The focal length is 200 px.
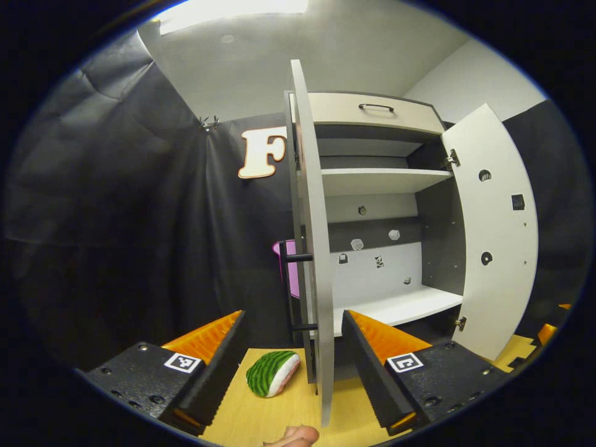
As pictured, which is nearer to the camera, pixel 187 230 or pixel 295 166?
pixel 295 166

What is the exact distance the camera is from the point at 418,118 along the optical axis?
437 millimetres

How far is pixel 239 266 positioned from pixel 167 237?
34.3cm

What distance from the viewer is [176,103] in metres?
0.538

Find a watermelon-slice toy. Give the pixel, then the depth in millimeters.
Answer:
(271,372), 468 millimeters

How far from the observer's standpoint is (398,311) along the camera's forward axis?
48.4 cm

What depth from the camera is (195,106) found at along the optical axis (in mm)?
810

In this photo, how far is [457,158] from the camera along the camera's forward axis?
396mm

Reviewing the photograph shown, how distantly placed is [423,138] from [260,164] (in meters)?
0.644

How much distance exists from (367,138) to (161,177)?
2.193 ft

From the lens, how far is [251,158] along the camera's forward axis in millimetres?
810

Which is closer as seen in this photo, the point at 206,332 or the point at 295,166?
the point at 206,332

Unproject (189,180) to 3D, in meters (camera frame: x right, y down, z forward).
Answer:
(-0.435, -0.198, 0.693)

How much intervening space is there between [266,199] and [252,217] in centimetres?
10.1

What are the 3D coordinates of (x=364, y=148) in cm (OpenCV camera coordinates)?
(23.2, -30.1, 62.4)

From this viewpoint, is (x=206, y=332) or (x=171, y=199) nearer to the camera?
(x=206, y=332)

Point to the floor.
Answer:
[246, 422]

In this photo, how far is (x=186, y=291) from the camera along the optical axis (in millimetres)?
602

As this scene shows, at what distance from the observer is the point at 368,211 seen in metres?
0.708
